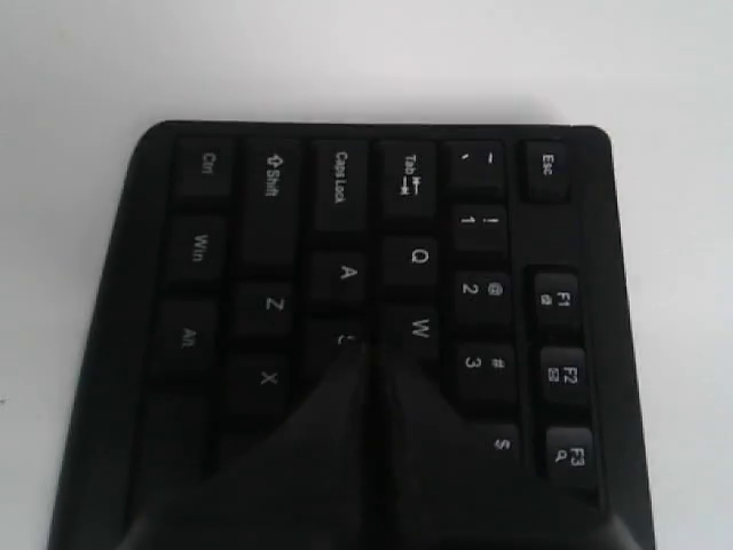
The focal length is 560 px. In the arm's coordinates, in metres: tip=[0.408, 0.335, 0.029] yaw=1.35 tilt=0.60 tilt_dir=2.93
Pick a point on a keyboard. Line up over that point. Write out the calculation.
Keyboard: at (270, 245)
Going straight down, the gripper lands at: (369, 406)
Gap right in the picture ~ -0.027 m
Gap up in the picture ~ 0.041 m
Picture right, in the arm's axes = (cos(yaw), sin(yaw)) = (cos(1.35), sin(1.35)) = (0.219, 0.976)
Picture up, in the arm's axes = (-sin(yaw), cos(yaw)) = (-0.976, 0.219)
Move = gap right * picture right + gap up * picture up = -0.027 * (0.219, 0.976) + 0.041 * (-0.976, 0.219) = (-0.046, -0.017) m
Goal = tip + move = (0.408, 0.335) + (-0.046, -0.017) = (0.362, 0.318) m
Distance to move = sqrt((-0.046)**2 + (-0.017)**2) = 0.049 m
Lined up to begin with (within 0.02 m)? 0.049 >= 0.02, so no
